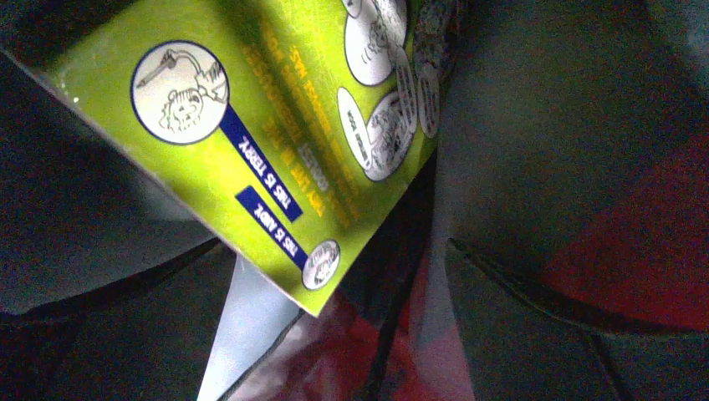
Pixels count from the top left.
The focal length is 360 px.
1. Is the point at x=519, y=355 out past 110 millimeters from the camera?
no
2. Is the point at x=148, y=230 out past 70 millimeters from the camera?
yes
3. Is the point at x=328, y=237 out past 96 millimeters from the camera?
yes
4. Is the point at x=496, y=133 out past 57 millimeters from the camera?
yes
5. Is the point at x=438, y=271 out past 300 millimeters from the camera?
no
6. Is the point at x=297, y=21 out past 60 millimeters from the camera?
yes
